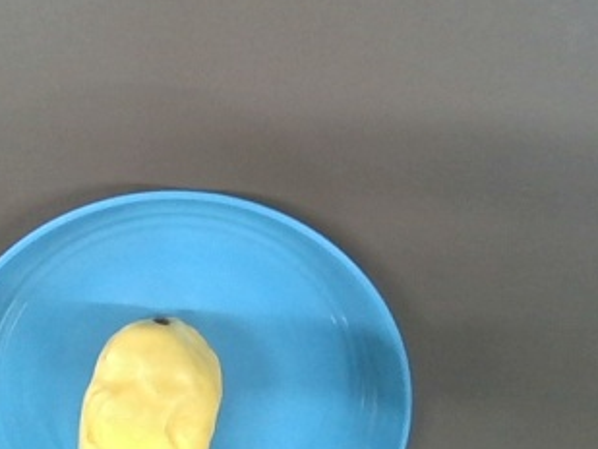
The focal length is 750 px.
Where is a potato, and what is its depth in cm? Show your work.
Pixel: (149, 428)
Endpoints: (82, 414), (210, 444)
Size in pixels = √((210 − 82)² + (444 − 414)²) = 131 px
True size ≈ 4.9 cm
Depth = focal length × true size / size in pixels = 750 × 4.9 / 131 = 28.1 cm
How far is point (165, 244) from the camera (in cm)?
31.0
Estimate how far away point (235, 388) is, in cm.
33.0
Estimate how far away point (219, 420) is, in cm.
33.4
